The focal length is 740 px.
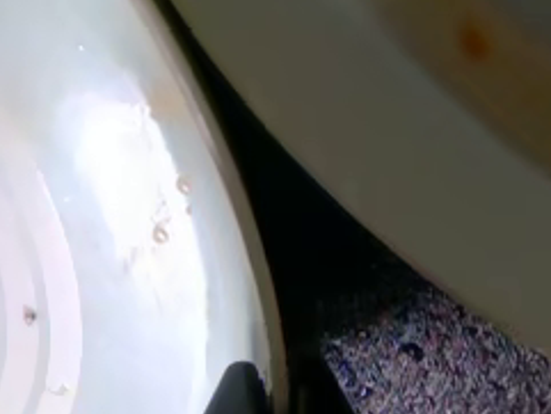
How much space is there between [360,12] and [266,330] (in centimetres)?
4.0

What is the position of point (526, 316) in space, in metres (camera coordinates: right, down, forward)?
(0.029, 0.013, 0.088)

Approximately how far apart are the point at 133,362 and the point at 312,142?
0.040m

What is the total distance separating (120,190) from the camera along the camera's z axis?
9.0 centimetres

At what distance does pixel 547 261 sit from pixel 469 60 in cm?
2.5

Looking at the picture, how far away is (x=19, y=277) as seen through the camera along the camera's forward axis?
0.100 meters

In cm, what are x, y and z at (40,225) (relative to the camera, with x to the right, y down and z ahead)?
(-3.1, 0.2, 9.6)

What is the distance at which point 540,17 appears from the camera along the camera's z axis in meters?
0.081

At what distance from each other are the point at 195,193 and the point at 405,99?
0.087 feet

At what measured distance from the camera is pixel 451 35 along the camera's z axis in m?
0.082

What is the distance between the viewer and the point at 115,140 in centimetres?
8.7

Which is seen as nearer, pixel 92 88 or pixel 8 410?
pixel 92 88

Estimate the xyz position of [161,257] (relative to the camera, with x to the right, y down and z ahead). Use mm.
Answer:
(-14, 6, 92)

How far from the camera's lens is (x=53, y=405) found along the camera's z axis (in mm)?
108

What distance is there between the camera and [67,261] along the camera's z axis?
0.097m

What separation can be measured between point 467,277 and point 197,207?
1.28 inches

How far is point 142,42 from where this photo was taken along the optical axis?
0.081 m

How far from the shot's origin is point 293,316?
10.5 cm

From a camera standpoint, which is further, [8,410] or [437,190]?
[8,410]

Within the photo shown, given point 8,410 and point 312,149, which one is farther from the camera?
point 8,410
